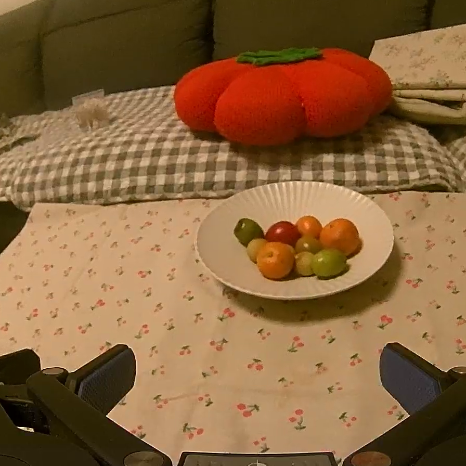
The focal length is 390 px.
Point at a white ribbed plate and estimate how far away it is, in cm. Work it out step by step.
Location: (373, 228)
Endpoints: (195, 241), (394, 241)
Apparent span = 394 − 195 = 199 px
Real span ≈ 20.7 cm
Distance from the camera = focal length × real span ÷ apparent span = 390 × 20.7 ÷ 199 = 40.6 cm
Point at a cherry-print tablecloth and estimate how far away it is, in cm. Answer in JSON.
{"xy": [165, 322], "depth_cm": 37.0}
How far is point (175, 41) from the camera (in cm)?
92.3
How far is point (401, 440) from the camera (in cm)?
6.3
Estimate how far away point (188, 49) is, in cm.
93.4
